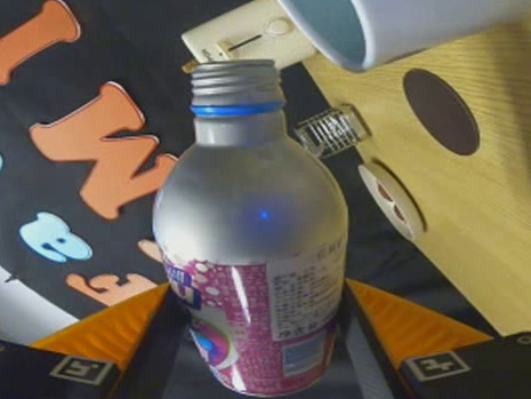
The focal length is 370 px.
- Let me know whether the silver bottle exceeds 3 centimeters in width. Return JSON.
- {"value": true}
